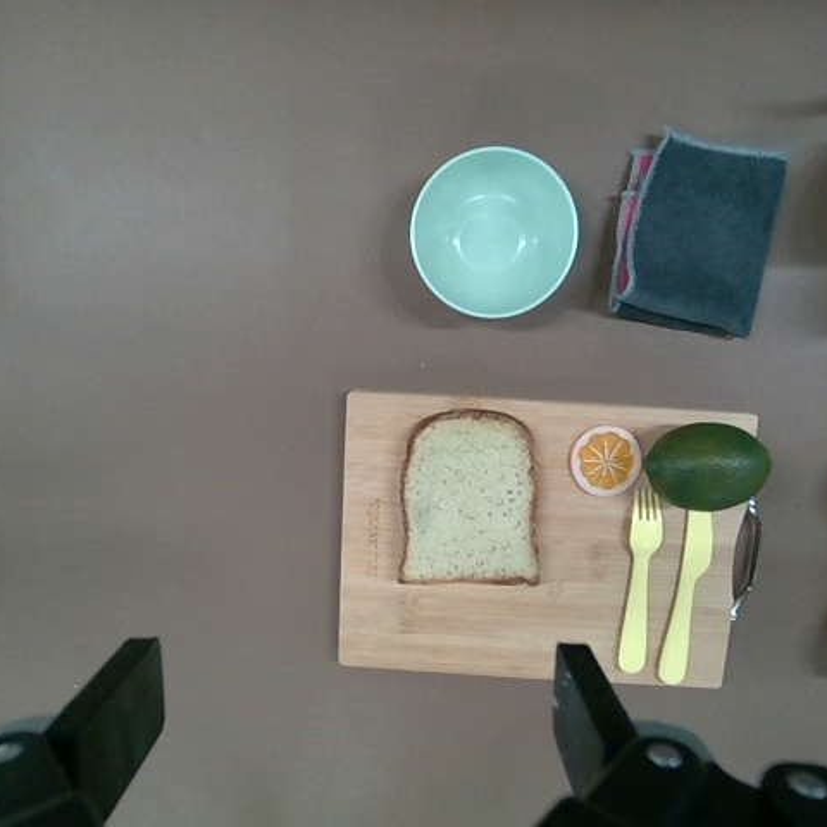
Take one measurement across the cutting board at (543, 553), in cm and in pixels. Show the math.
Physical span ~ 23.9 cm
Opposite edges: (537, 678), (552, 401)
Span in pixels = sqrt((552 - 537)**2 + (678 - 401)**2) = 277 px
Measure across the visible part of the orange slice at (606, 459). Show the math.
Physical span ~ 5.6 cm
Opposite edges: (606, 426), (606, 495)
Span in pixels = 495 - 426 = 69 px
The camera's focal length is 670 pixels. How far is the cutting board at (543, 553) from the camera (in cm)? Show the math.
Depth = focal length * physical span / span in pixels = 670 * 23.9 / 277 = 57.8 cm
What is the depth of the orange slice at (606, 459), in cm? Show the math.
Depth = focal length * physical span / span in pixels = 670 * 5.6 / 69 = 54.4 cm
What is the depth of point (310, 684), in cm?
59.0
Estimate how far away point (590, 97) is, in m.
0.509
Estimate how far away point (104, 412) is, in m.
0.563
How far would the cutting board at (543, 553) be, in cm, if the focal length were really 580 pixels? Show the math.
Depth = focal length * physical span / span in pixels = 580 * 23.9 / 277 = 50.0 cm
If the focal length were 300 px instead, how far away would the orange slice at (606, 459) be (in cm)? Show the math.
Depth = focal length * physical span / span in pixels = 300 * 5.6 / 69 = 24.3 cm
